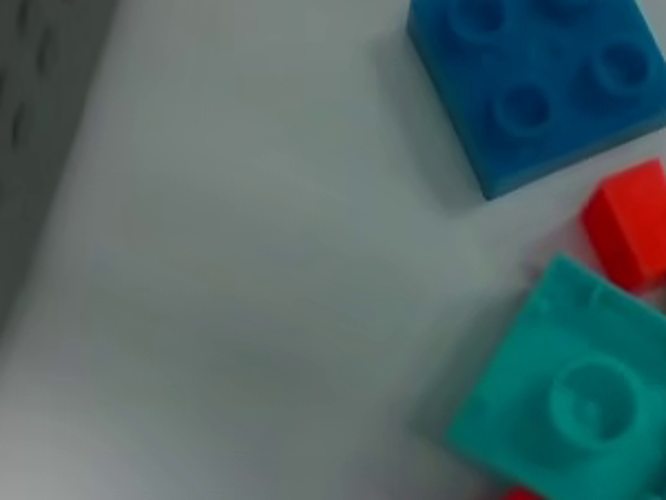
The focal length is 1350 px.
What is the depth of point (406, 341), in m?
0.197
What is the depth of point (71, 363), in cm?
19.5
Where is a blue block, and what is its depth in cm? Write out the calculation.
Position in the image: (543, 58)
Endpoints: (441, 103), (643, 17)
Apparent size = √((643 − 441)² + (103 − 17)²) = 220 px
Real size ≈ 3.2 cm
Depth = focal length × real size / apparent size = 1350 × 3.2 / 220 = 19.6 cm
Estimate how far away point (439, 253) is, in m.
0.200
